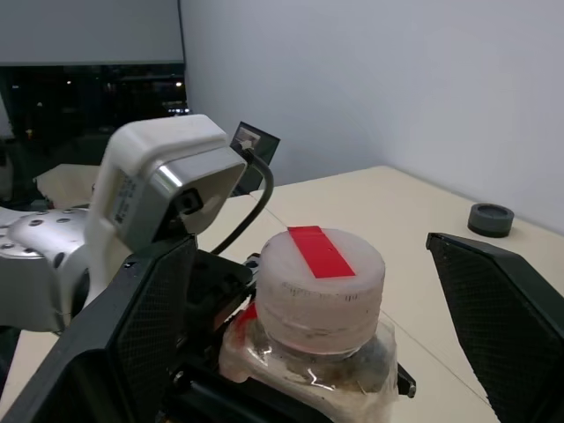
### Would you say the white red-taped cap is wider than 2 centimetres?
Yes.

